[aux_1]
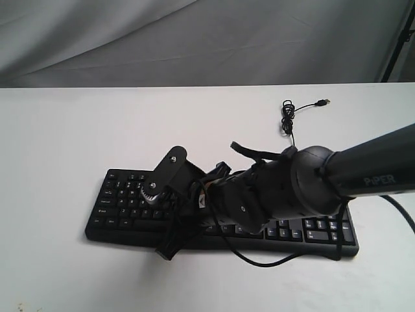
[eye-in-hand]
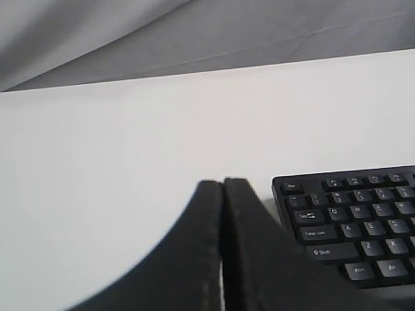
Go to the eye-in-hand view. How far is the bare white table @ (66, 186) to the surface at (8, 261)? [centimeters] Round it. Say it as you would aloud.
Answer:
Nine centimetres.
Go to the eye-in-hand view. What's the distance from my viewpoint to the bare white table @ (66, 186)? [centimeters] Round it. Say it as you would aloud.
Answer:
Forty-six centimetres.
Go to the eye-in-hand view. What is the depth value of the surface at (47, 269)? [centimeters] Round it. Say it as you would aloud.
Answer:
Thirty-seven centimetres.
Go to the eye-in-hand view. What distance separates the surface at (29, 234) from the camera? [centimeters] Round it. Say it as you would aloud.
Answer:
Forty-one centimetres.
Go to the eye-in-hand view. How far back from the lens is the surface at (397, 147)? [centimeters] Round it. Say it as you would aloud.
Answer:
Forty-seven centimetres.
